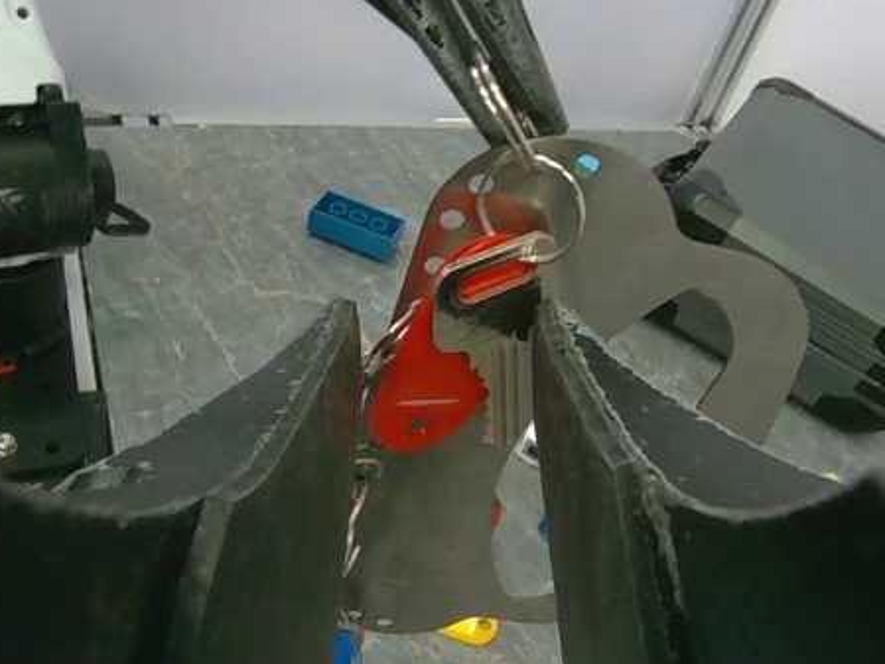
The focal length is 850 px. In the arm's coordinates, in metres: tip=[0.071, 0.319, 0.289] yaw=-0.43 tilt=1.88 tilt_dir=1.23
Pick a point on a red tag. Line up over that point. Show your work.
Red tag: pixel (432, 393)
Spot straight below the gripper: (446, 313)
Offset right in the picture ≈ 0.000 m
Offset up in the picture ≈ -0.008 m
Picture right, in the arm's axes = (cos(yaw), sin(yaw)) = (cos(-0.43), sin(-0.43)) = (0.909, -0.417)
Picture up, in the arm's axes = (-sin(yaw), cos(yaw)) = (0.417, 0.909)
Move = offset right * picture right + offset up * picture up = 0.000 * (0.909, -0.417) + (-0.008) * (0.417, 0.909) = (-0.003, -0.007) m
Goal = tip + move = (0.071, 0.319) + (-0.003, -0.007) = (0.068, 0.312) m
Length of the move = sqrt((-0.003)^2 + (-0.007)^2) = 0.008 m
Lined up already (within 0.02 m)? 0.008 < 0.02, so yes
